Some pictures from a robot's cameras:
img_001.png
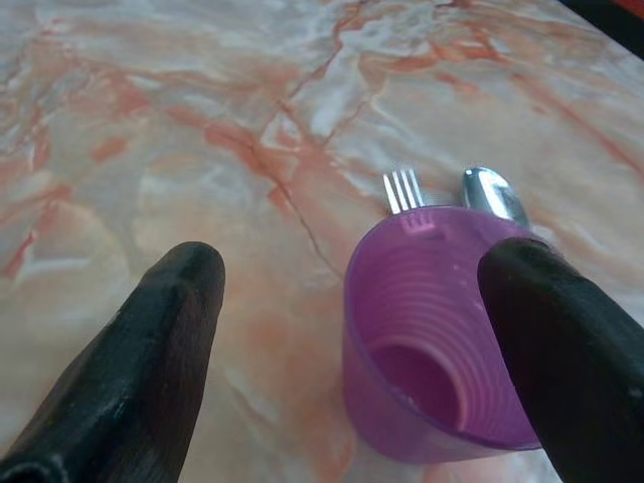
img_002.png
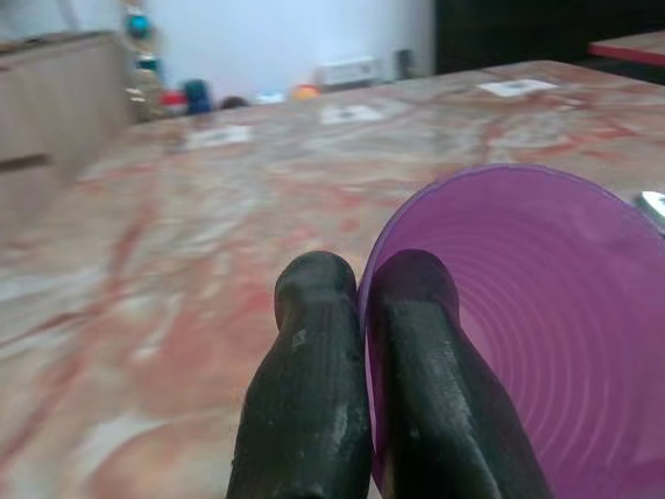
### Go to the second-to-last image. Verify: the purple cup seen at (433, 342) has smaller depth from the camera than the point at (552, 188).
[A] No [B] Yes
[B] Yes

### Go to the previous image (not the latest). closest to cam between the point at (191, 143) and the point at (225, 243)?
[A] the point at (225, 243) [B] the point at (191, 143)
[A] the point at (225, 243)

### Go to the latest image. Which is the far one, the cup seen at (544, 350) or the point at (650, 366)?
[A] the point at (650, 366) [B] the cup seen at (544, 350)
[B] the cup seen at (544, 350)

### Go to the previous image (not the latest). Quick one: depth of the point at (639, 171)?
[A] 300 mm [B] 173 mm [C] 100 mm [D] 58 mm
[A] 300 mm

